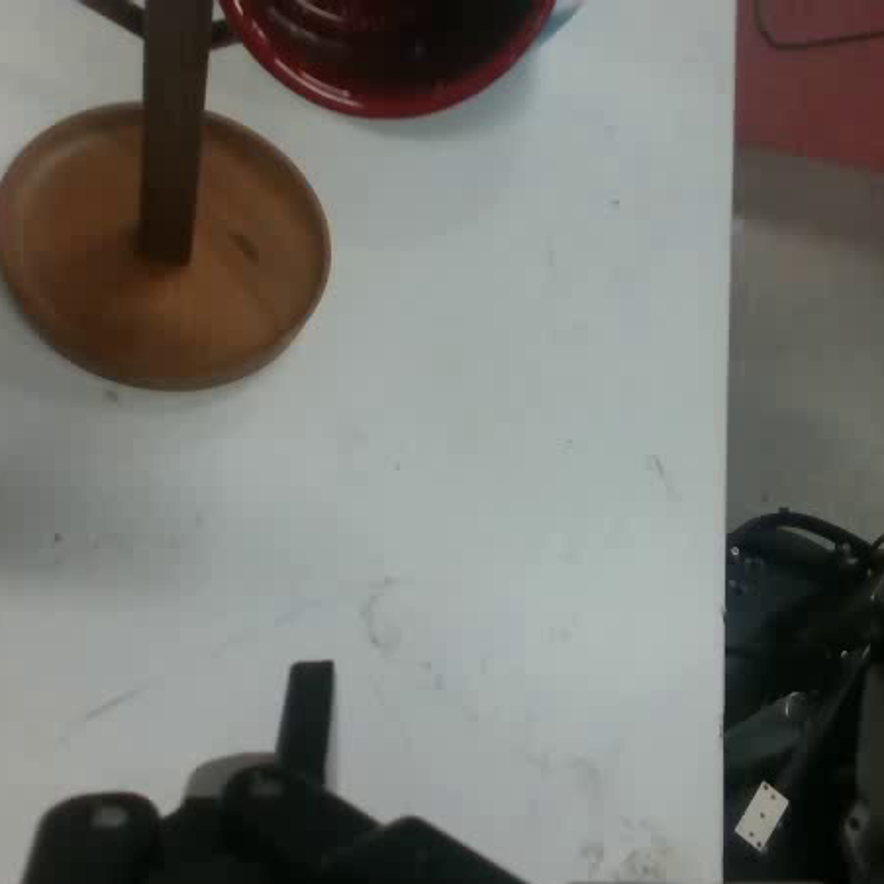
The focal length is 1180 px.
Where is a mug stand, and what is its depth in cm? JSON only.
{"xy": [159, 245], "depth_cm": 52.2}
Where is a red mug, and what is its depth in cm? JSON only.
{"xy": [391, 48], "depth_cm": 39.0}
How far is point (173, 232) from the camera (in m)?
0.51
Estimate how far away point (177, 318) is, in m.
0.52
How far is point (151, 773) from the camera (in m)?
0.45
